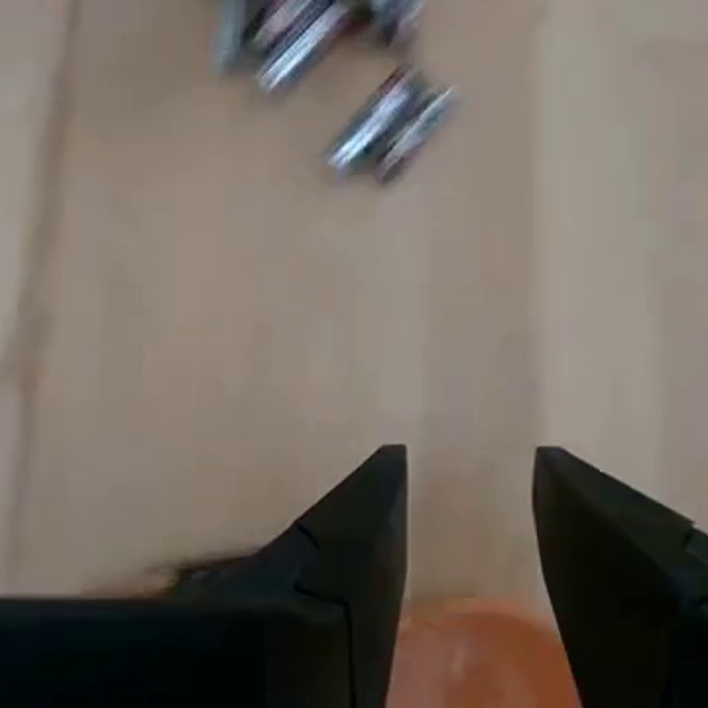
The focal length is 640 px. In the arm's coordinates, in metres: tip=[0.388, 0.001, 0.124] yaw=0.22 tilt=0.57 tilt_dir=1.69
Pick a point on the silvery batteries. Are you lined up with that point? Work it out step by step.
Silvery batteries: at (374, 124)
Going straight down, the gripper lands at: (419, 479)
Gap right in the picture ≈ -0.020 m
Gap up in the picture ≈ 0.136 m
Picture right, in the arm's axes = (cos(yaw), sin(yaw)) = (cos(0.22), sin(0.22)) = (0.976, 0.218)
Picture up, in the arm's axes = (-sin(yaw), cos(yaw)) = (-0.218, 0.976)
Move = gap right * picture right + gap up * picture up = -0.020 * (0.976, 0.218) + 0.136 * (-0.218, 0.976) = (-0.049, 0.128) m
Target = tip + move = (0.388, 0.001) + (-0.049, 0.128) = (0.339, 0.129) m
Distance to move = sqrt((-0.049)^2 + 0.128^2) = 0.137 m
Lined up (within 0.02 m)? 0.137 >= 0.02, so no
